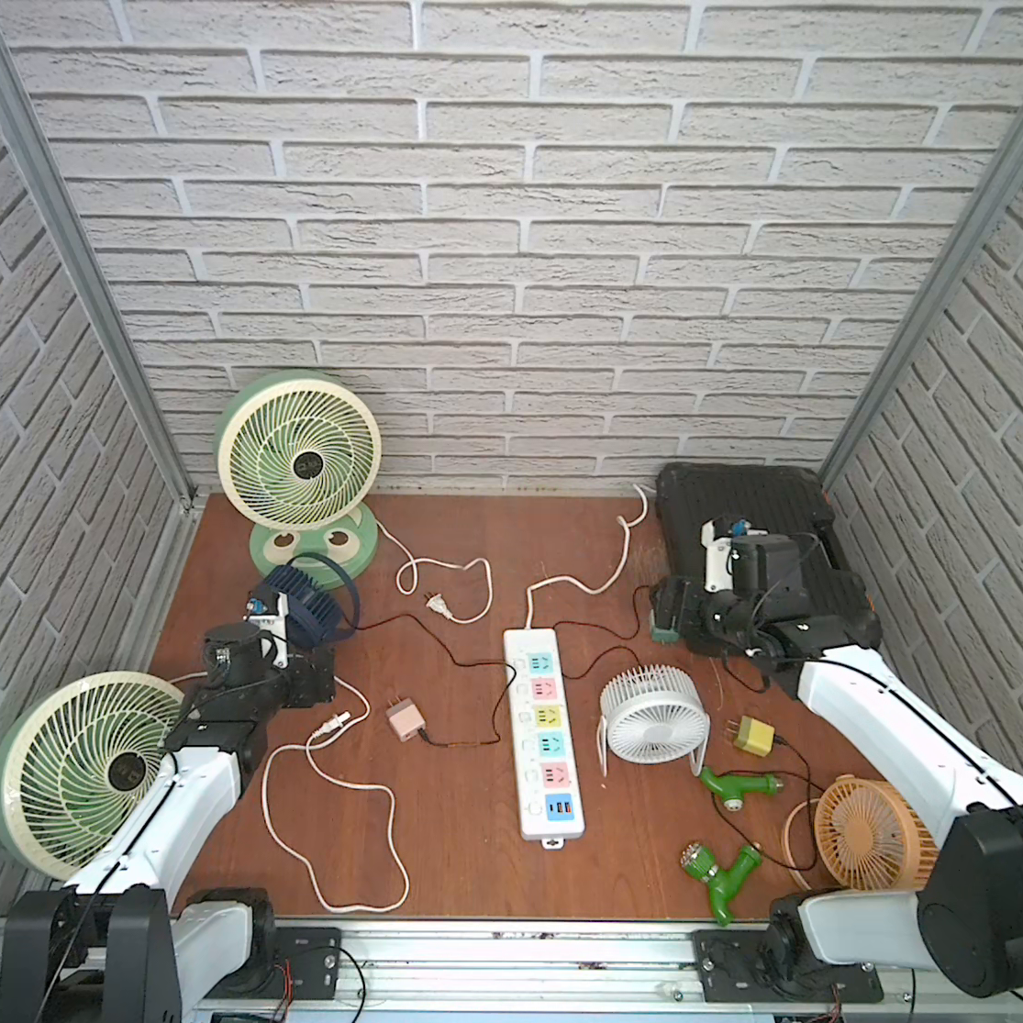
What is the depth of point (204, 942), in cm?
55.7
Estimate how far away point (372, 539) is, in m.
1.134
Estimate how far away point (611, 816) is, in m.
0.865
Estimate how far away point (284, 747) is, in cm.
91.3
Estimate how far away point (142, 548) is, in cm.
113.2
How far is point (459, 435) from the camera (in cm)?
116.8
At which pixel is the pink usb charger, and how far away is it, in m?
(405, 716), 0.927 m
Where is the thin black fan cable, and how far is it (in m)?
(386, 621), 1.020 m
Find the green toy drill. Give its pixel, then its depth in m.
(693, 863), 0.801 m
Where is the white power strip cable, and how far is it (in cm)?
(633, 524), 118.2 cm
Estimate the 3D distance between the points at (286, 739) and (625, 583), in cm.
58.3
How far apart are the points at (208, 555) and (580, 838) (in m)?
0.751
